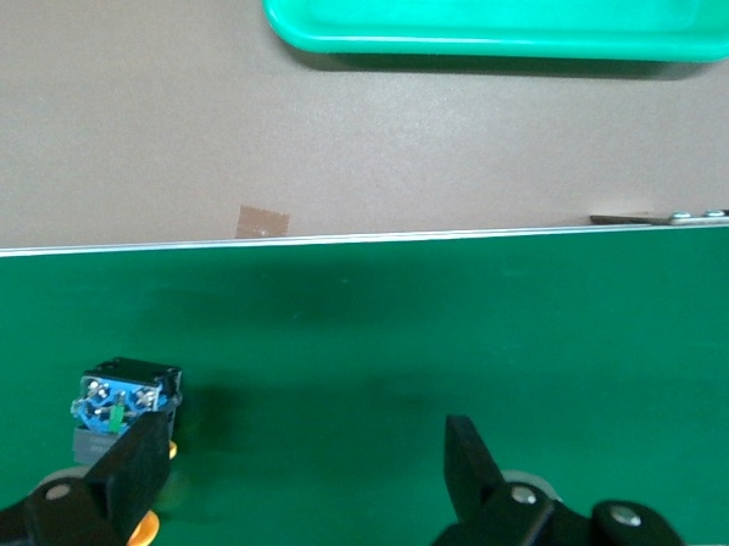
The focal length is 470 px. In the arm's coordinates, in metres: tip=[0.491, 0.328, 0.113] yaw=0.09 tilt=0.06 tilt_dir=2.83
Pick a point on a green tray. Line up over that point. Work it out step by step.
Green tray: at (640, 10)
Going straight down, the gripper lands at: (323, 378)
Gap right in the picture ≈ 0.170 m
Gap up in the picture ≈ 0.182 m
Picture right, in the arm's axes = (cos(yaw), sin(yaw)) = (cos(0.09), sin(0.09)) = (0.996, 0.090)
Picture up, in the arm's axes = (-sin(yaw), cos(yaw)) = (-0.090, 0.996)
Move = gap right × picture right + gap up × picture up = 0.170 × (0.996, 0.090) + 0.182 × (-0.090, 0.996) = (0.153, 0.197) m
New position = tip + move = (0.491, 0.328) + (0.153, 0.197) = (0.644, 0.525) m
Distance to move = √(0.153² + 0.197²) = 0.249 m
Lined up before moving (within 0.02 m)? 0.249 ≥ 0.02, so no
